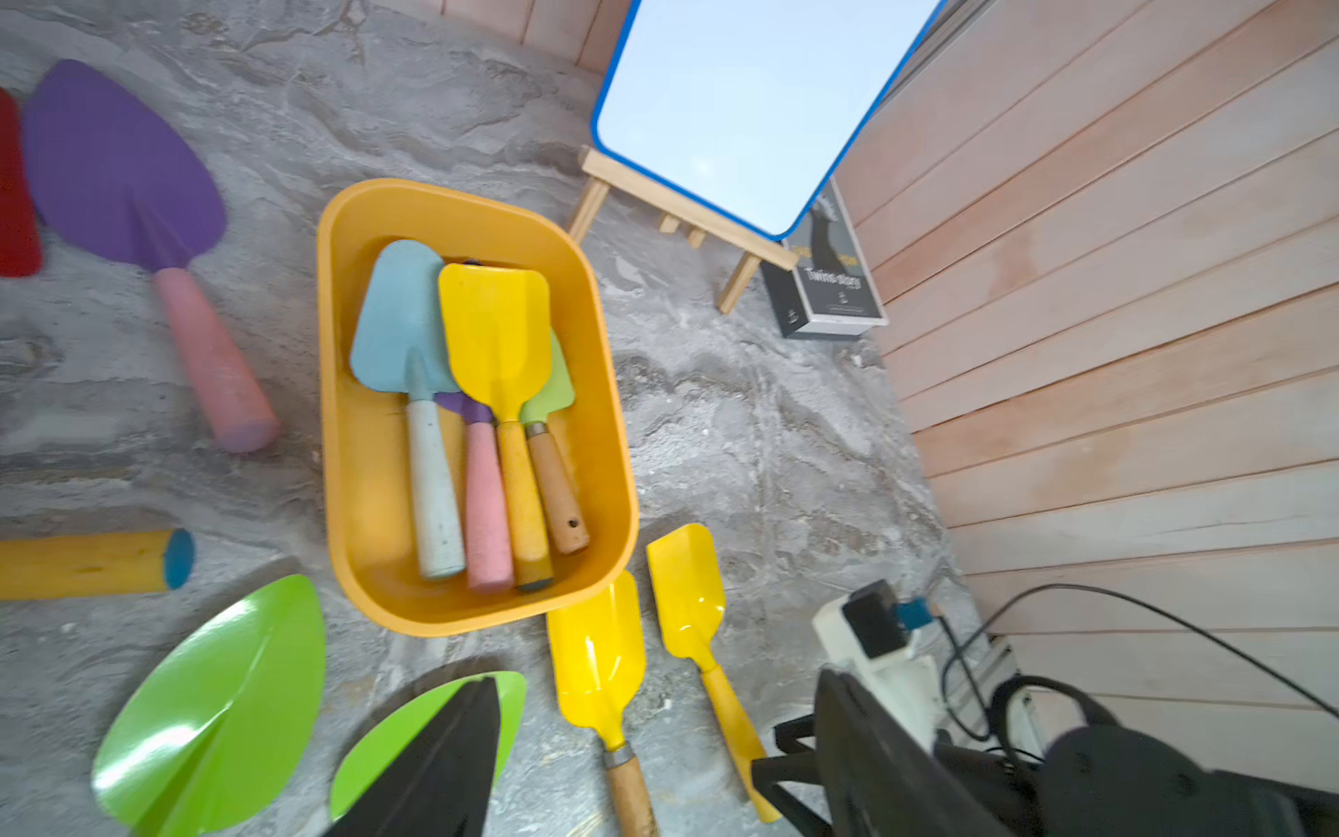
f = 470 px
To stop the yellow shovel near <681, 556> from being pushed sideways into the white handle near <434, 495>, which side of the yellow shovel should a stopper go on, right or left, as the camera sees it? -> Left.
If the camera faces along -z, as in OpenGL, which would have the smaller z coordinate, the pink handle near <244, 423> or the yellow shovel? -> The yellow shovel.
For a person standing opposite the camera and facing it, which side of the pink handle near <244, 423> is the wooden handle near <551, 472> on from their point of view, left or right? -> Left.
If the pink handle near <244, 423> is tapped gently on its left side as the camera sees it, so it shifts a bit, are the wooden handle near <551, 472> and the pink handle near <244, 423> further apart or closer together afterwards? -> Closer together.
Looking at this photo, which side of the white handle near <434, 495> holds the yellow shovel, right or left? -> Right.
